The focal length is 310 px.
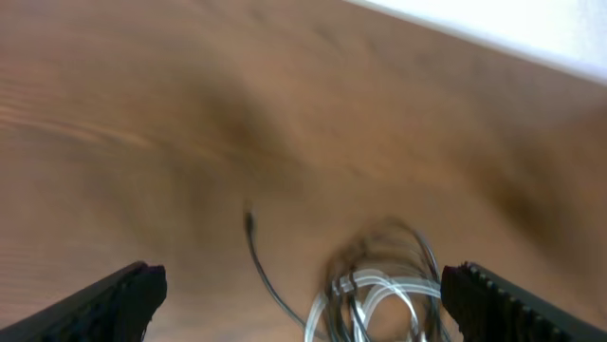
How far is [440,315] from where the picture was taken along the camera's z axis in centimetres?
39.9

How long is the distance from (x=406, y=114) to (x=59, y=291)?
1.646ft

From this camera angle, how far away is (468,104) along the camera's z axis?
578 mm

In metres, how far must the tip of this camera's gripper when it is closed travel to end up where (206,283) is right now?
0.265

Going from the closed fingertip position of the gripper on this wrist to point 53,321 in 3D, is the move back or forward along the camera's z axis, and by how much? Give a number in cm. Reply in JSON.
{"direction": "back", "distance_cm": 3.4}

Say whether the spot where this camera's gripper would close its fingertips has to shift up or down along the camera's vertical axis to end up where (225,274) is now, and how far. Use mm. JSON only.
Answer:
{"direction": "down", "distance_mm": 77}

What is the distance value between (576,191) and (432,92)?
1.143ft

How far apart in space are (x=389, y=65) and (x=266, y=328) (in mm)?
457

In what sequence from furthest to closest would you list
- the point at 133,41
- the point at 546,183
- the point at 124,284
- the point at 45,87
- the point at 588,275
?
the point at 546,183, the point at 588,275, the point at 133,41, the point at 45,87, the point at 124,284

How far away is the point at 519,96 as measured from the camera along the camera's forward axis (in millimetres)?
646

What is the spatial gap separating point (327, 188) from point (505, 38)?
0.555m

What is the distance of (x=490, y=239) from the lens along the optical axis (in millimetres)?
475

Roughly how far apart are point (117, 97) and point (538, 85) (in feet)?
2.700

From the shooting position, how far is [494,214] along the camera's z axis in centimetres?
49.6

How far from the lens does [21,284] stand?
0.898ft

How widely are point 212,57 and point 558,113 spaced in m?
0.730

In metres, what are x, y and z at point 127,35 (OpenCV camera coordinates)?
(-0.231, -0.176, 0.396)

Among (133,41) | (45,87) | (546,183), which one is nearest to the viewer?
(45,87)

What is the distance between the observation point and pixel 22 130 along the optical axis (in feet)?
1.041

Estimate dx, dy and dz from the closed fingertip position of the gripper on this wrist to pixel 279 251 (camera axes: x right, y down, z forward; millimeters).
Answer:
(-30, 59, 266)

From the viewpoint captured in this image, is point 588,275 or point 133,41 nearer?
point 133,41

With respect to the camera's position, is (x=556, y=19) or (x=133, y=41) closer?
(x=133, y=41)

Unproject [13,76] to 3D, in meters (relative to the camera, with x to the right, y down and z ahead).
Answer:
(-0.319, -0.104, 0.333)

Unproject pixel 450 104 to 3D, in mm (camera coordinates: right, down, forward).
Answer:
(263, -121, 559)

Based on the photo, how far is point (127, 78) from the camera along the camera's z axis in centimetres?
37.5

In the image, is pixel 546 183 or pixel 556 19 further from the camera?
pixel 556 19

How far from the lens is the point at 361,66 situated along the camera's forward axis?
51.9cm
